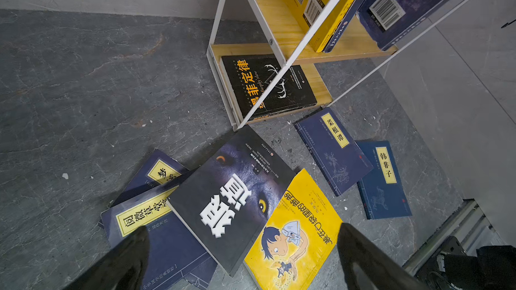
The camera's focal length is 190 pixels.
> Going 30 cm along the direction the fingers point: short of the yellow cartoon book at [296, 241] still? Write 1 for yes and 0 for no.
0
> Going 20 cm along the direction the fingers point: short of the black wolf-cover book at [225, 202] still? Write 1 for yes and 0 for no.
0
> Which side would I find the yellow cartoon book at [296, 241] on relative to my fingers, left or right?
Right.
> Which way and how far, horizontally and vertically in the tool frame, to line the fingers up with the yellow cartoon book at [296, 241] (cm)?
9.9 cm right, then 24.0 cm down.
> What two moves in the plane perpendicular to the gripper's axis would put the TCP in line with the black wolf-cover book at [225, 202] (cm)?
2.9 cm left, then 15.4 cm down.
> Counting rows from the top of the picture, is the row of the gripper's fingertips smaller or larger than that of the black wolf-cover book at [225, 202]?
Larger.
